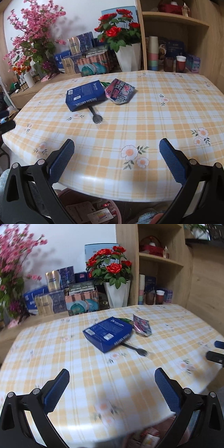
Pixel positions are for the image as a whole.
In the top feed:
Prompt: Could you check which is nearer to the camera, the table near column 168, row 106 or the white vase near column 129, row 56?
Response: The table.

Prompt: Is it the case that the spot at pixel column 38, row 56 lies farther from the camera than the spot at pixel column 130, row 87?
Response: Yes.

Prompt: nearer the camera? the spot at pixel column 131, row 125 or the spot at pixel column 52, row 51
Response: The spot at pixel column 131, row 125.

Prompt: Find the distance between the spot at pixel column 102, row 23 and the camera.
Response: 43.2 centimeters.

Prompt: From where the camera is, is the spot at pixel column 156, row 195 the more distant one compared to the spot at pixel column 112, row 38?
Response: No.

